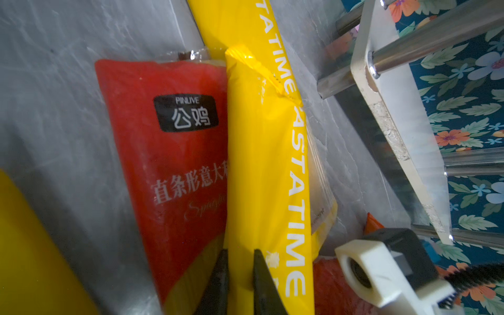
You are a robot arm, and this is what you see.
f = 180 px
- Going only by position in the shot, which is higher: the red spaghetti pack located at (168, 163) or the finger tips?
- the red spaghetti pack located at (168, 163)
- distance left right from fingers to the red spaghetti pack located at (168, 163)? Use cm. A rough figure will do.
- 4 cm left
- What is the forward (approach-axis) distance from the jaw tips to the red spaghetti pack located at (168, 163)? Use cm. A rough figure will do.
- 2 cm
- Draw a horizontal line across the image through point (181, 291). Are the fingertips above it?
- yes
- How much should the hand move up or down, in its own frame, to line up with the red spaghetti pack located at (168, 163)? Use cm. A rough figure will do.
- 4 cm up
